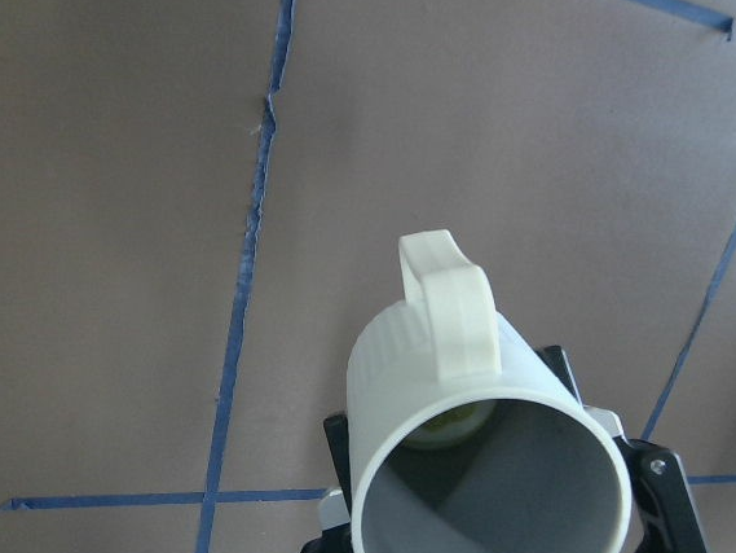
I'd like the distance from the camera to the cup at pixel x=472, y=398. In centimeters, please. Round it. 16 centimeters.
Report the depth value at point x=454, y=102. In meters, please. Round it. 0.38 meters.
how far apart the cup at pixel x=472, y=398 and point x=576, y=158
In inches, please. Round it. 12 inches.
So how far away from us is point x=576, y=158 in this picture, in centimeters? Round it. 43 centimeters.
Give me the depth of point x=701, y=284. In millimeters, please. 508 millimeters.
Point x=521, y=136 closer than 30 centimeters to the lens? No.
